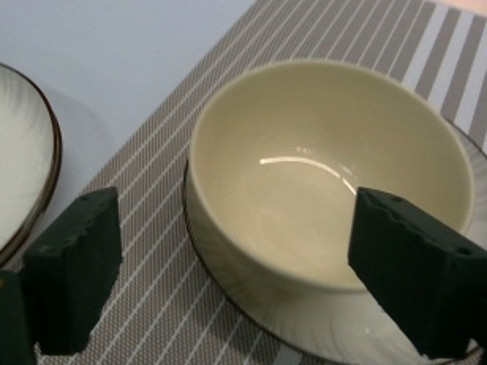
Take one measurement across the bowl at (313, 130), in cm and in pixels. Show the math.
Real size ≈ 12.0 cm
Edges: (188, 175), (471, 175)
Apparent size = 471 - 188 = 283 px
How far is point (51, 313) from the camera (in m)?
0.068
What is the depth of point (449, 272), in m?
0.066
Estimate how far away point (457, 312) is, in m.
0.068
